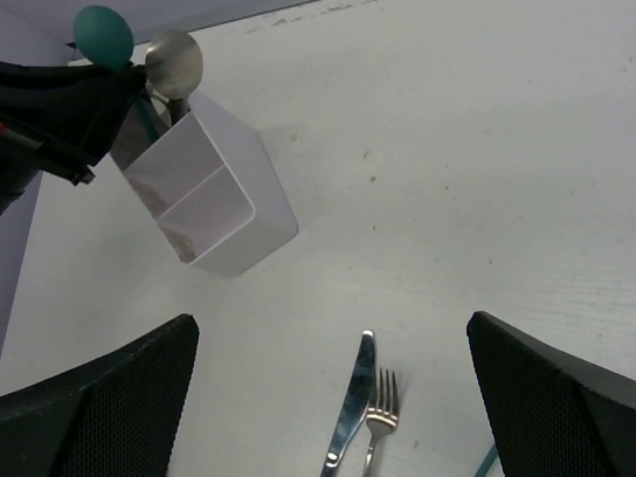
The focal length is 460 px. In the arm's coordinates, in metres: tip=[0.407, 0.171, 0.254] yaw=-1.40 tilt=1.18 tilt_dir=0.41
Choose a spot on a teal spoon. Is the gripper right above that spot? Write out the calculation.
Teal spoon: at (103, 30)
Where the gripper would land: (488, 346)
Error right in the image: about -0.224 m
Error up in the image: about 0.229 m
Image right, in the arm's axes = (cos(yaw), sin(yaw)) = (cos(-1.40), sin(-1.40)) = (0.170, -0.985)
Image up, in the arm's axes = (-sin(yaw), cos(yaw)) = (0.985, 0.170)
Move = error right * image right + error up * image up = -0.224 * (0.170, -0.985) + 0.229 * (0.985, 0.170) = (0.187, 0.260) m
New position = tip + move = (0.407, 0.171) + (0.187, 0.260) = (0.594, 0.431) m
Length of the move = sqrt(0.187^2 + 0.260^2) = 0.320 m
Lined up (within 0.02 m)? 0.320 >= 0.02, so no
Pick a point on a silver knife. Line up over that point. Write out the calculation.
Silver knife: at (350, 427)
Where the gripper would land: (488, 346)
Error right in the image: about -0.119 m
Error up in the image: about -0.066 m
Image right, in the arm's axes = (cos(yaw), sin(yaw)) = (cos(-1.40), sin(-1.40)) = (0.170, -0.985)
Image up, in the arm's axes = (-sin(yaw), cos(yaw)) = (0.985, 0.170)
Move = error right * image right + error up * image up = -0.119 * (0.170, -0.985) + (-0.066) * (0.985, 0.170) = (-0.085, 0.106) m
New position = tip + move = (0.407, 0.171) + (-0.085, 0.106) = (0.322, 0.277) m
Length of the move = sqrt((-0.085)^2 + 0.106^2) = 0.136 m
Already lined up (within 0.02 m)? 0.136 >= 0.02, so no
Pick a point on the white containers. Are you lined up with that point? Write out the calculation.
White containers: at (205, 193)
Where the gripper would land: (488, 346)
Error right in the image: about -0.221 m
Error up in the image: about 0.137 m
Image right, in the arm's axes = (cos(yaw), sin(yaw)) = (cos(-1.40), sin(-1.40)) = (0.170, -0.985)
Image up, in the arm's axes = (-sin(yaw), cos(yaw)) = (0.985, 0.170)
Move = error right * image right + error up * image up = -0.221 * (0.170, -0.985) + 0.137 * (0.985, 0.170) = (0.097, 0.241) m
New position = tip + move = (0.407, 0.171) + (0.097, 0.241) = (0.504, 0.412) m
Length of the move = sqrt(0.097^2 + 0.241^2) = 0.260 m
Lined up (within 0.02 m)? 0.260 >= 0.02, so no
